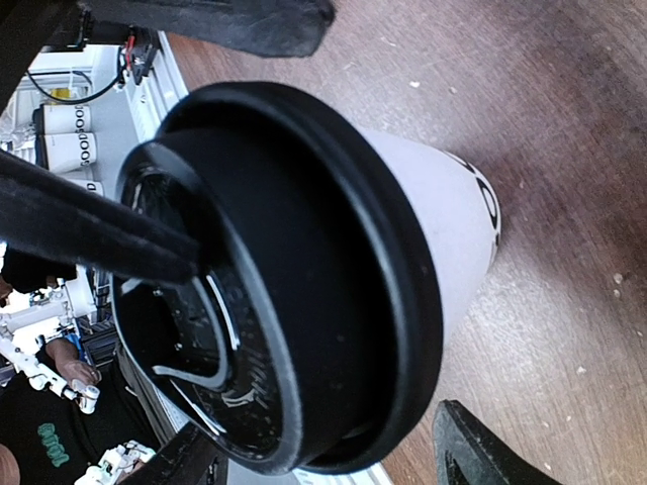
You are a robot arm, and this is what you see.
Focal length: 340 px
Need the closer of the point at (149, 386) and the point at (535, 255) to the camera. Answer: point at (535, 255)
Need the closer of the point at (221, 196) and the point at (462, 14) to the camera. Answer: point at (221, 196)
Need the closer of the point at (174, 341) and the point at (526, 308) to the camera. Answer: point at (174, 341)
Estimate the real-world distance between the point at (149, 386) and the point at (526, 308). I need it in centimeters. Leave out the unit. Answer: 82.6
